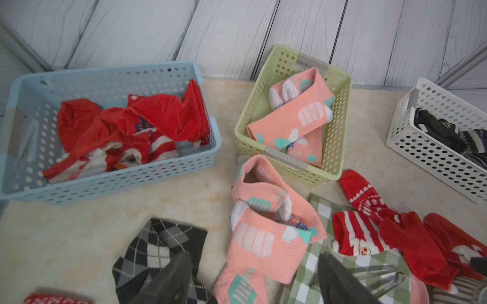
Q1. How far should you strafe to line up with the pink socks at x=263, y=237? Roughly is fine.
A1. I need to move sideways to line up with the pink socks at x=263, y=237, and the move is 0.02 meters right.

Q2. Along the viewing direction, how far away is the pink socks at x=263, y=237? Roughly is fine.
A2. The camera is separated from the pink socks at x=263, y=237 by 0.26 meters.

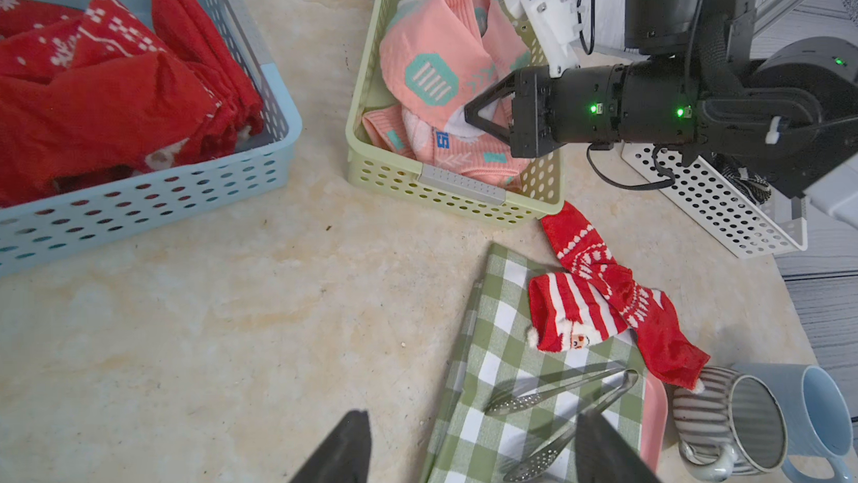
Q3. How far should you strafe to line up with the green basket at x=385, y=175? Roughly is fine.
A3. I need to move sideways to line up with the green basket at x=385, y=175, and the move is 0.07 meters left.

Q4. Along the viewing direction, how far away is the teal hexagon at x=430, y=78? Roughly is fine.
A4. The camera is separated from the teal hexagon at x=430, y=78 by 0.32 meters.

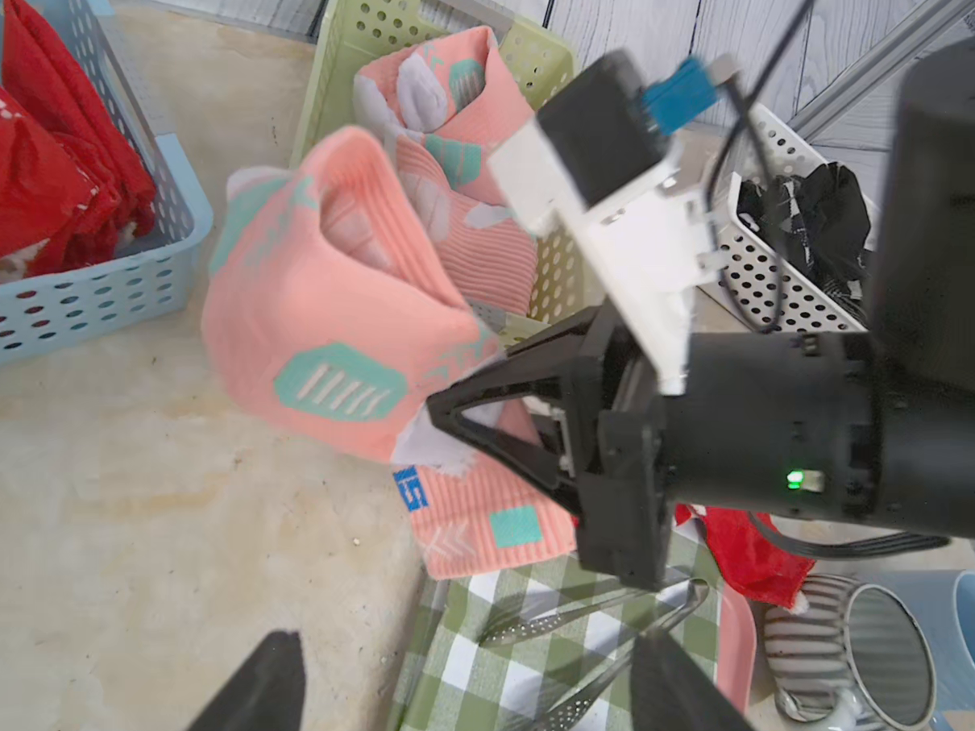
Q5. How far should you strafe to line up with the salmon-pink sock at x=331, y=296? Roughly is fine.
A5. I need to move sideways to line up with the salmon-pink sock at x=331, y=296, and the move is 0.04 meters left.

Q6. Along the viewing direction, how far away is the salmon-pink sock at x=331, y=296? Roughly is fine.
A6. The camera is separated from the salmon-pink sock at x=331, y=296 by 0.18 meters.

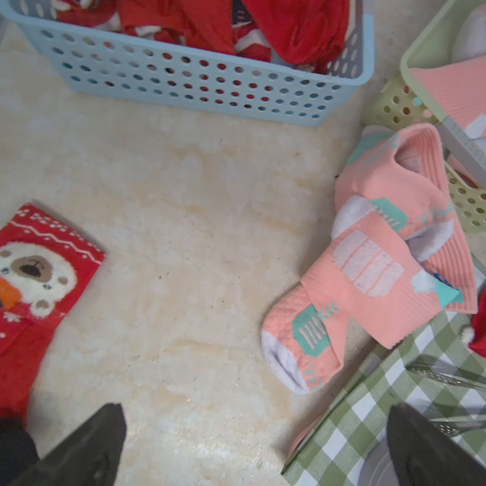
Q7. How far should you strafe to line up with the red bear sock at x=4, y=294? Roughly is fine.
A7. I need to move sideways to line up with the red bear sock at x=4, y=294, and the move is 0.20 meters left.

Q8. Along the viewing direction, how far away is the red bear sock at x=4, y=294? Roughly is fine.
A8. The camera is separated from the red bear sock at x=4, y=294 by 0.22 meters.

